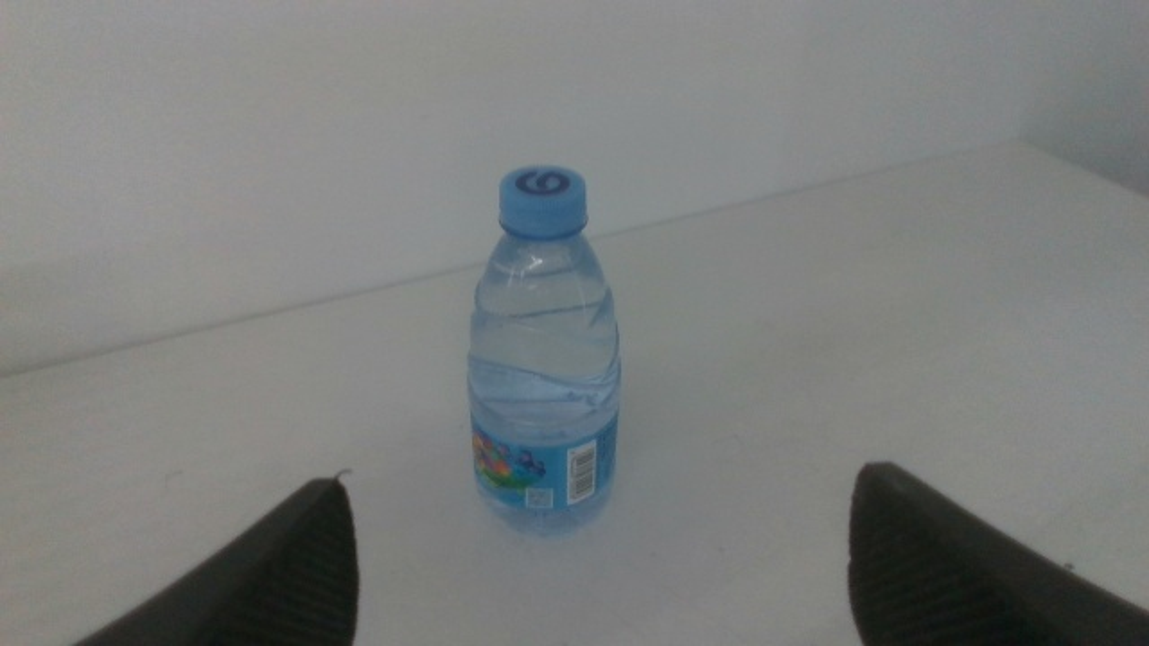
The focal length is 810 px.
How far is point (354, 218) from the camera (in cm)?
50.3
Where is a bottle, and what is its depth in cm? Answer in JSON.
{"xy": [544, 329], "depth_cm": 31.1}
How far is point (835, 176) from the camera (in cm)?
66.9
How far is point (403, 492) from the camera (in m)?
0.41
